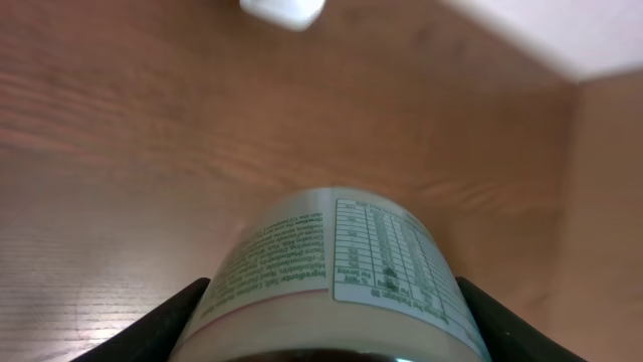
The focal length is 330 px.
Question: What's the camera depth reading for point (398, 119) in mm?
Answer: 535 mm

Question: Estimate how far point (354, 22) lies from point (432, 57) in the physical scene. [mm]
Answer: 172 mm

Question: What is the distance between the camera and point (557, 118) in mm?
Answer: 815 mm

